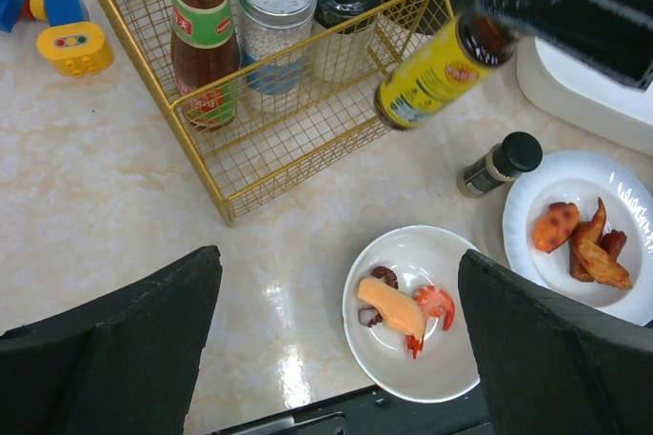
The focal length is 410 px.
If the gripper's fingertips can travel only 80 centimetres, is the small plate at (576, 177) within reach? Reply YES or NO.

YES

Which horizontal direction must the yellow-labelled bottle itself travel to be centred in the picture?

left

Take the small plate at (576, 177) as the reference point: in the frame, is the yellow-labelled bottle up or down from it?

up

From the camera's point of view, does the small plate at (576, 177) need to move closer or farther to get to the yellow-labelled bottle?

closer

